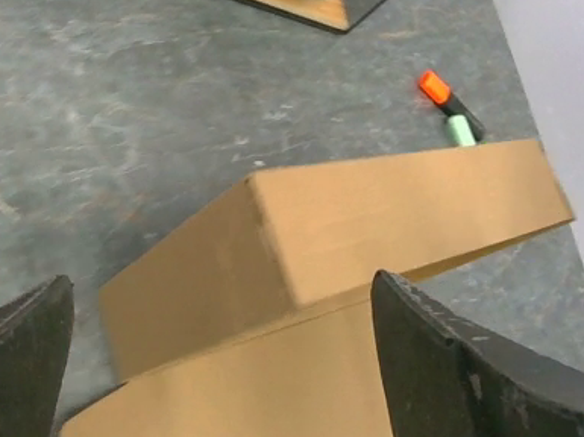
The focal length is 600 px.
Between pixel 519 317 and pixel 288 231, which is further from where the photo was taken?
pixel 519 317

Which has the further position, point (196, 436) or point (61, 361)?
point (196, 436)

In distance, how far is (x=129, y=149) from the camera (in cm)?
42.7

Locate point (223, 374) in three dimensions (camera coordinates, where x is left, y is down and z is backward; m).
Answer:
(0.048, 0.109, -0.414)

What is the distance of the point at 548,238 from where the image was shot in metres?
0.76

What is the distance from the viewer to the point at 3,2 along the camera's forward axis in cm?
40.2

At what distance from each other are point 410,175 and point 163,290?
143mm

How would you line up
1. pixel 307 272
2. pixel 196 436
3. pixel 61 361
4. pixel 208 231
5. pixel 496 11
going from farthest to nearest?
pixel 496 11
pixel 196 436
pixel 208 231
pixel 307 272
pixel 61 361

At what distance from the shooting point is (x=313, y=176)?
0.892 ft

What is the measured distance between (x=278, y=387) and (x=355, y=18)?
1.389ft

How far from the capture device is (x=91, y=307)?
1.216 feet

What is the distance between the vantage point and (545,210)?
0.40 m

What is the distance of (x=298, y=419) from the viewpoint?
44.0 cm

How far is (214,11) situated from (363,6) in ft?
0.73

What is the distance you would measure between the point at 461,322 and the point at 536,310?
2.064 feet

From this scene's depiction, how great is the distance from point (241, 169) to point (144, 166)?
89 millimetres

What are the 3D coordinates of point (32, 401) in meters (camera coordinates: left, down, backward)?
(0.052, 0.037, -0.115)

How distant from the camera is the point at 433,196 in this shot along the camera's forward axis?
325 millimetres

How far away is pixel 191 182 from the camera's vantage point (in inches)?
17.84

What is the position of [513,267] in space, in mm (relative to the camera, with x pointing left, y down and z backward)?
(-245, 55, -692)

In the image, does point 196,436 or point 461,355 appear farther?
point 196,436

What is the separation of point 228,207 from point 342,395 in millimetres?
264

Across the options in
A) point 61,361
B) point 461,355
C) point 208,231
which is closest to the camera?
point 461,355
